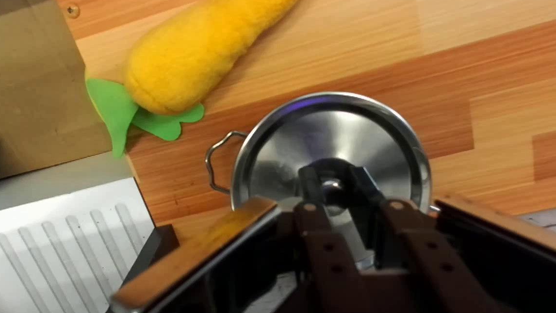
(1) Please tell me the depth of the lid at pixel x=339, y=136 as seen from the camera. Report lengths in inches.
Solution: 6.9
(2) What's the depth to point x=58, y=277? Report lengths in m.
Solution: 0.253
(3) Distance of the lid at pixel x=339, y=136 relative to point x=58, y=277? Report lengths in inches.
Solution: 8.8
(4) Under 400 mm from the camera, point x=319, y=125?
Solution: yes
